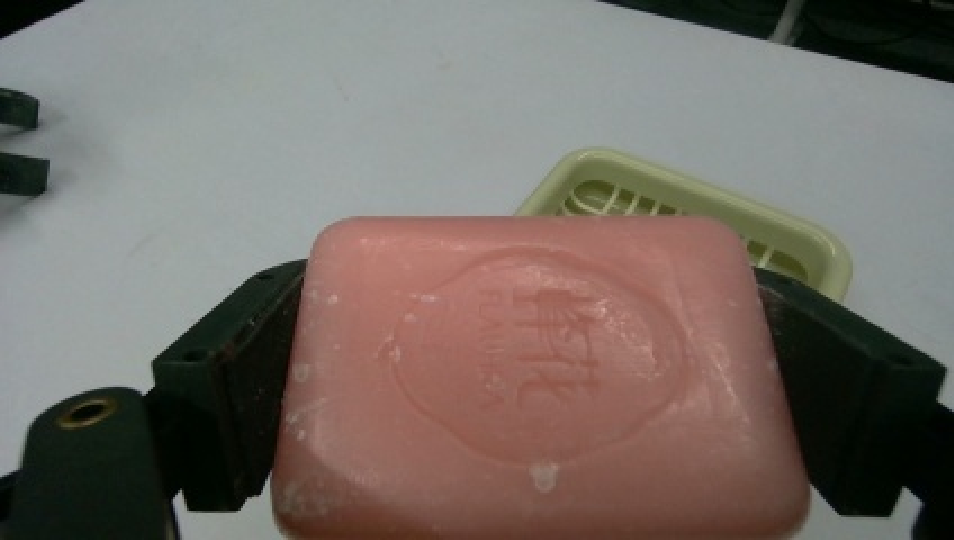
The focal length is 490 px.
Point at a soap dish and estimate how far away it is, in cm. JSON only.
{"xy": [601, 183], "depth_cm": 23.1}
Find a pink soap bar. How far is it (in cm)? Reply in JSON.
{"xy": [534, 392], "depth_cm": 6.7}
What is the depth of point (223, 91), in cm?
34.4
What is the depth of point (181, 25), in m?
0.407
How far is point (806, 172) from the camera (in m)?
0.252
